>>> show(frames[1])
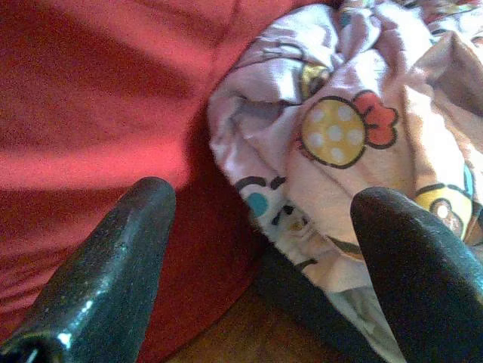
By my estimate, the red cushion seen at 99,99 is 16.2 centimetres from the camera.
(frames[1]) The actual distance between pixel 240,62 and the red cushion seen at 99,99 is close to 19.2 centimetres.
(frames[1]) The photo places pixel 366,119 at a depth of 27.4 centimetres.
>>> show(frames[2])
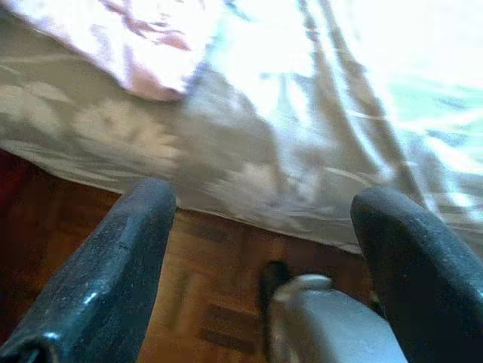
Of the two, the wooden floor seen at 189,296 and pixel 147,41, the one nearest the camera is pixel 147,41.
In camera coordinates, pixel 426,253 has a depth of 6.6 centimetres.
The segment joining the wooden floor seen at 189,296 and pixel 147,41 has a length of 55.1 centimetres.
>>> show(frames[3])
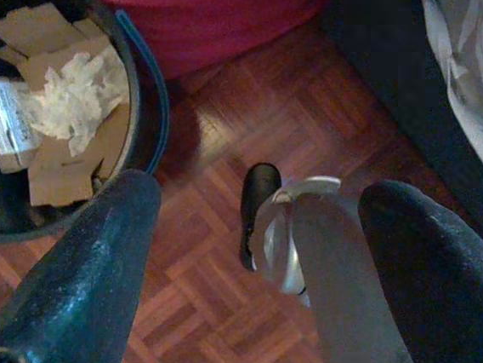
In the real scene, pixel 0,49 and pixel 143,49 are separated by 23.7 centimetres, point to point.
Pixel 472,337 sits 6.1 centimetres from the camera.
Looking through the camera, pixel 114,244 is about 6.6 centimetres away.
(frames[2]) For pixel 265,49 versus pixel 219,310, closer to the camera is pixel 265,49.
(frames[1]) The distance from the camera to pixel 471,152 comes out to 25.3 centimetres.
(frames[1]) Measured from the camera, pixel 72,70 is 13.5 centimetres away.
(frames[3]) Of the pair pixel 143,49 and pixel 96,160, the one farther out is pixel 96,160.
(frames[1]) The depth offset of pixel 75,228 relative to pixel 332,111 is -6.3 centimetres.
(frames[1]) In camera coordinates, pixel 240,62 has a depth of 31.9 centimetres.
